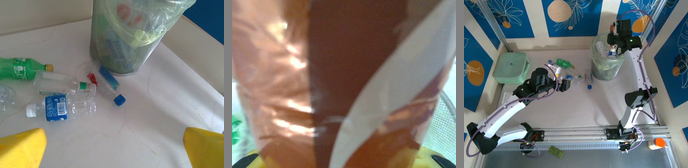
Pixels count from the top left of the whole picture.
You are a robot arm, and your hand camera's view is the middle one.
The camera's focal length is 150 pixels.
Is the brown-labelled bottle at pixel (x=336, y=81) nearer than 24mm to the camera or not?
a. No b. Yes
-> a
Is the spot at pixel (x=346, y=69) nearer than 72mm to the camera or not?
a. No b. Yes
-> b
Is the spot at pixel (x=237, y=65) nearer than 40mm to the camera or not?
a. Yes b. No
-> b
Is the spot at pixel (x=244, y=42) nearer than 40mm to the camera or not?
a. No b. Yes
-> a
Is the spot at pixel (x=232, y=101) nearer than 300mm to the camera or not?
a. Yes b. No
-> b
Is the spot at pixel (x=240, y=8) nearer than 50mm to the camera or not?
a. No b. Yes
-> a
